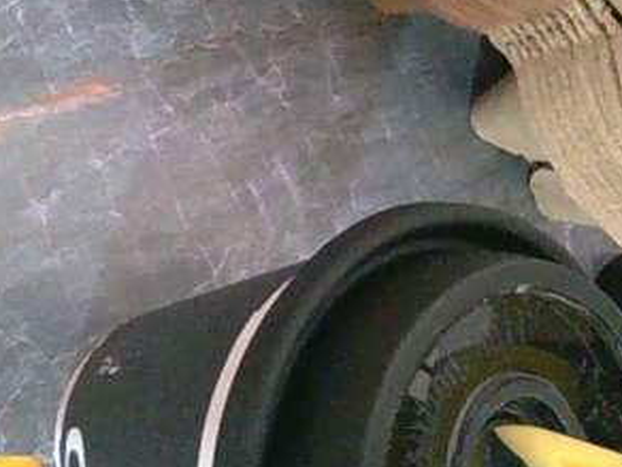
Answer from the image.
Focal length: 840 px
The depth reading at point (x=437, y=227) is 5.4 in.
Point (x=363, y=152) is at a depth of 11.3 in.
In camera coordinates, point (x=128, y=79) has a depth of 9.3 in.
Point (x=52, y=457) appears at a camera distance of 8.3 in.
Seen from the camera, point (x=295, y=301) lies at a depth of 4.9 in.
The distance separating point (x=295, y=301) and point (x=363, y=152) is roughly 6.6 in.
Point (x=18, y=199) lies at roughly 8.4 in from the camera.
